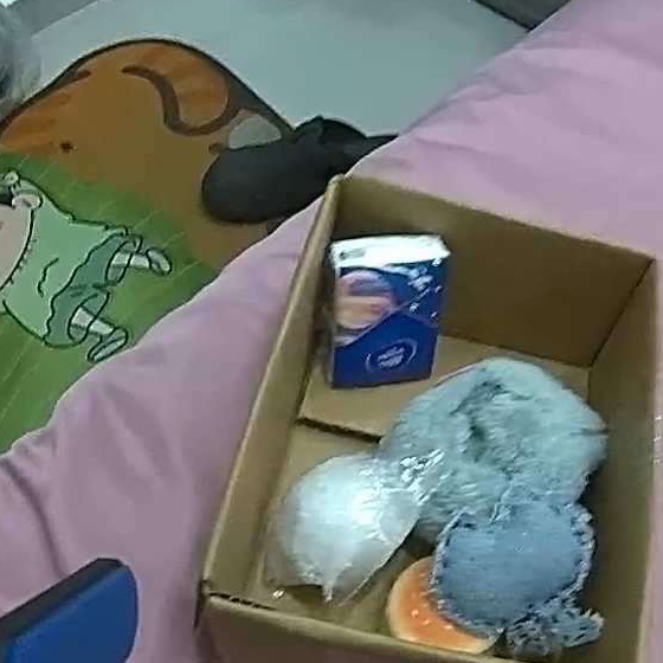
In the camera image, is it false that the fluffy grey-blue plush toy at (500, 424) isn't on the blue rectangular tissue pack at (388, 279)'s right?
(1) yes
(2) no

1

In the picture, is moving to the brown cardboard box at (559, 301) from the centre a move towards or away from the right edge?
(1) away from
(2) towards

2

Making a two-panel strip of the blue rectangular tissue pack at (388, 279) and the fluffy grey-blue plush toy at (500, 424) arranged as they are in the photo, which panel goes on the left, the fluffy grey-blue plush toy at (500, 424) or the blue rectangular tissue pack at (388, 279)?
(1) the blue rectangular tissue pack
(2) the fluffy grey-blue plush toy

1

